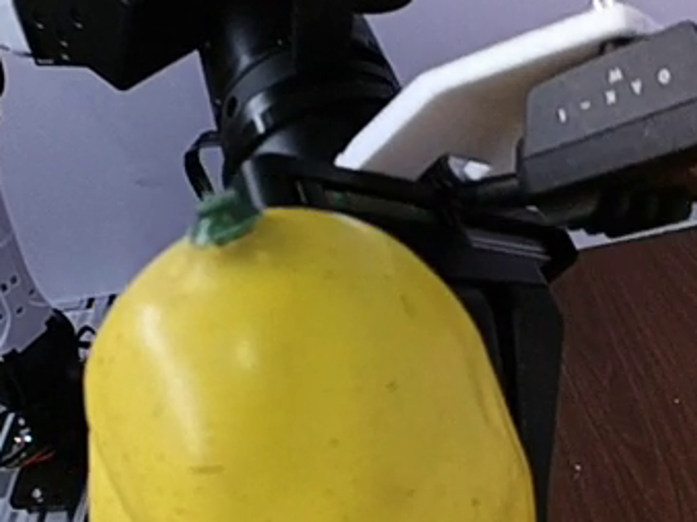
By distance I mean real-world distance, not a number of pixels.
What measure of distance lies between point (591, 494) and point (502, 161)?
41.3 cm

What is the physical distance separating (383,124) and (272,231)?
0.073 m

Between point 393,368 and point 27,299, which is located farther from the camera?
point 27,299

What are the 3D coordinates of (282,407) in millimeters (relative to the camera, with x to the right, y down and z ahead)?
(-7, 15, 69)

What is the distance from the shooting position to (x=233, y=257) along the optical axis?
0.075 metres

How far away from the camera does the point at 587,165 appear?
111 mm

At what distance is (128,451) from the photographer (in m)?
0.071

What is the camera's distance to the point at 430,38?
2.156 feet

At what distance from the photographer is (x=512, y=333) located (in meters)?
0.147

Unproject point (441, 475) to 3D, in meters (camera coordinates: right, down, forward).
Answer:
(0.010, 0.023, 0.073)

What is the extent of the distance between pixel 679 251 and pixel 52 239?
0.712 meters

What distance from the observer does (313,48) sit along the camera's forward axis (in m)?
0.178

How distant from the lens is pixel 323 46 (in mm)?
178

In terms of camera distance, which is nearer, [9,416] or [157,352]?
[157,352]

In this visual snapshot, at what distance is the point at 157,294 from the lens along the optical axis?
0.245 feet

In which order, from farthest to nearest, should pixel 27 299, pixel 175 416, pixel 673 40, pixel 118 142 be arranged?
1. pixel 118 142
2. pixel 27 299
3. pixel 673 40
4. pixel 175 416

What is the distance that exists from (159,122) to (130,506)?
0.674 meters

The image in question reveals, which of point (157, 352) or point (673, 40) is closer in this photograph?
point (157, 352)

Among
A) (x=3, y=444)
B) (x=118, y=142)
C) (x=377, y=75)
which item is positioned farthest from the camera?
(x=118, y=142)

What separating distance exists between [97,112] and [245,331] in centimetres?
68.8

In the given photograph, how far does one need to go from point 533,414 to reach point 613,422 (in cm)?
44.4

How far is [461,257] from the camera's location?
147 millimetres

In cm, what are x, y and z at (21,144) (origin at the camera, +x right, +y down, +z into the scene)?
(-36.2, -12.7, 70.8)
